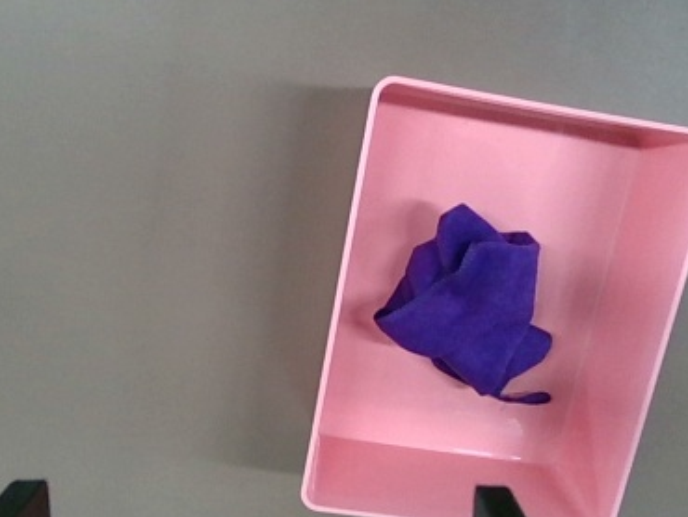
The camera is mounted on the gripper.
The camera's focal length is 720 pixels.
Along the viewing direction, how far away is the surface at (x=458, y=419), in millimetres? Depth: 634 millimetres.
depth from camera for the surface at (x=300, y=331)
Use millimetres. Estimated at 606 millimetres.
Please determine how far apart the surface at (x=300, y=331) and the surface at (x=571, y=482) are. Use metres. roughly 0.261 metres
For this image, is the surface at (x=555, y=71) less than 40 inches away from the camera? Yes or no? Yes.
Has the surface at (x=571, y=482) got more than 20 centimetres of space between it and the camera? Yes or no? Yes.
